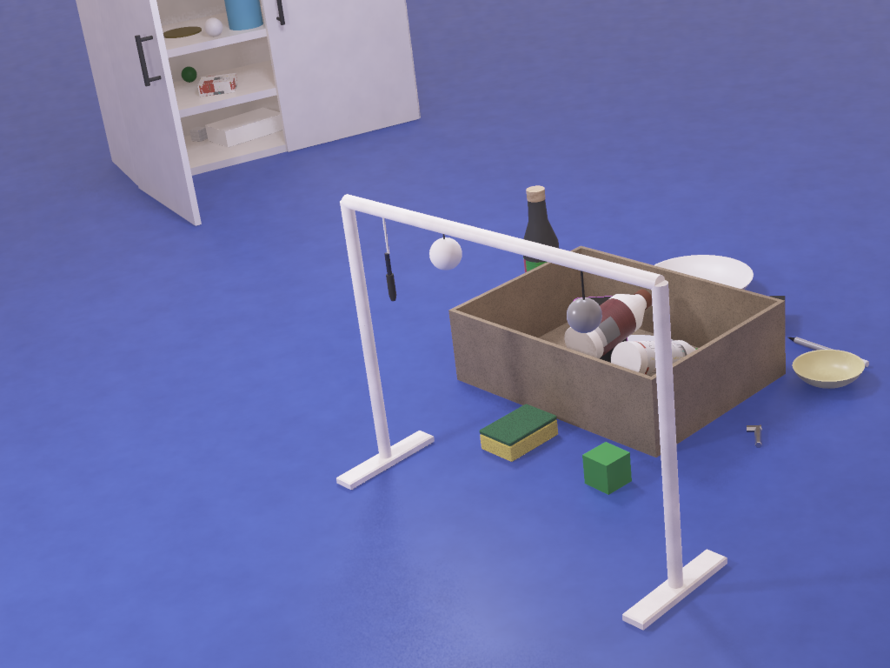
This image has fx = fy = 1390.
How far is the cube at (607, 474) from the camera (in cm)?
193.5
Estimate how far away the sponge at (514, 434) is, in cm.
203.7
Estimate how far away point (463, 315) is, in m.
2.106
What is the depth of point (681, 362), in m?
1.886
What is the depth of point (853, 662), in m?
1.480
